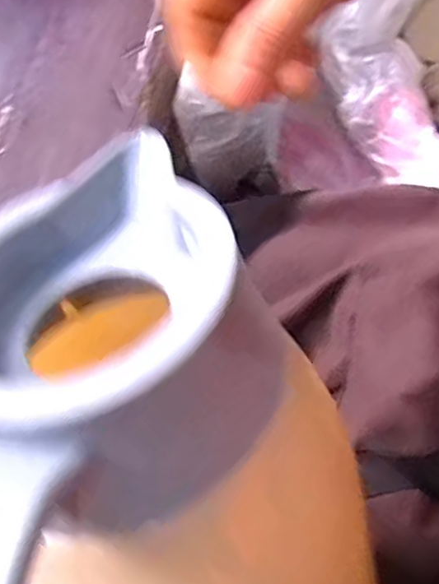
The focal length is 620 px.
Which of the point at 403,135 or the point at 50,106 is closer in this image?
the point at 50,106

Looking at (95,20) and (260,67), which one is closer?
(260,67)

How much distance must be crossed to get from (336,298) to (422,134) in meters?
0.158

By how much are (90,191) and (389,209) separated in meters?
0.309

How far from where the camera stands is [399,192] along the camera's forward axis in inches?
18.64

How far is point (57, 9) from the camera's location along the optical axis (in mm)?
388

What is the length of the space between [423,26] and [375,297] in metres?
0.557

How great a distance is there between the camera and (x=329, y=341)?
1.380ft

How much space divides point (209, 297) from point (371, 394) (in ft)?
0.938

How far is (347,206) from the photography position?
464 mm

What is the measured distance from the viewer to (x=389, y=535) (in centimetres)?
42.2

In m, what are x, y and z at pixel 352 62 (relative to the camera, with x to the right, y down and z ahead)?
(0.106, -0.183, 0.481)

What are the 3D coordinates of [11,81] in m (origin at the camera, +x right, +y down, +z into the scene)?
(-0.129, -0.131, 0.383)

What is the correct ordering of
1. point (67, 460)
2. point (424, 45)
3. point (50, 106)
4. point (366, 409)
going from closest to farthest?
point (67, 460) → point (50, 106) → point (366, 409) → point (424, 45)

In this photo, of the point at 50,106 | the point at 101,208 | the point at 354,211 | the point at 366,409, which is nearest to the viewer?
the point at 101,208

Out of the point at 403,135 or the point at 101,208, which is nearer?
the point at 101,208

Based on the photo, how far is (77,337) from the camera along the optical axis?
24.3 cm

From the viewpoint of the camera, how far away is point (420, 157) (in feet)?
1.568

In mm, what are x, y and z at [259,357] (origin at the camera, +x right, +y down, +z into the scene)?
(11, 18, 173)

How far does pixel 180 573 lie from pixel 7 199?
260 mm

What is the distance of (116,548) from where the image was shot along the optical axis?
16.0 cm

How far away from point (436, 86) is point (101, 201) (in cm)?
57.0

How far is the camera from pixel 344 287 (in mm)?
412
